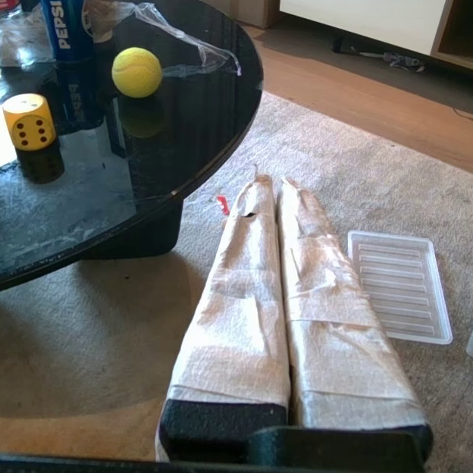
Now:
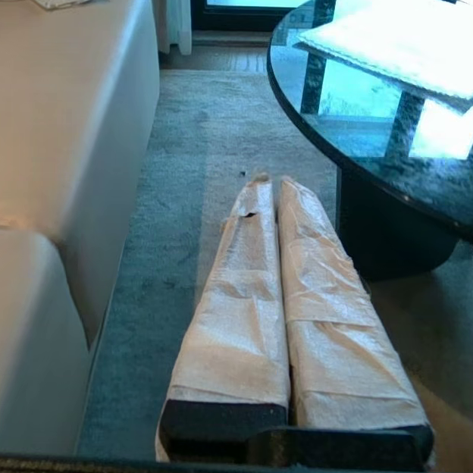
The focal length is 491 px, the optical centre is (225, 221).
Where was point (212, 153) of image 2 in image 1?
hidden
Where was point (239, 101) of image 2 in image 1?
hidden
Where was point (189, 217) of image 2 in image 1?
hidden
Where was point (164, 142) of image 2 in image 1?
out of view
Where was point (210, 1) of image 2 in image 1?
out of view
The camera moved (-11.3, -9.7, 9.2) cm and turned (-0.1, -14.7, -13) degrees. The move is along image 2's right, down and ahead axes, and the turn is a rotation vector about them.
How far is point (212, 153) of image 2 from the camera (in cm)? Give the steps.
In image 1: hidden, so can't triangulate
Estimated depth ≈ 137.5 cm
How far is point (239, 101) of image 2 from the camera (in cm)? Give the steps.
In image 1: hidden, so can't triangulate
Estimated depth ≈ 157.4 cm
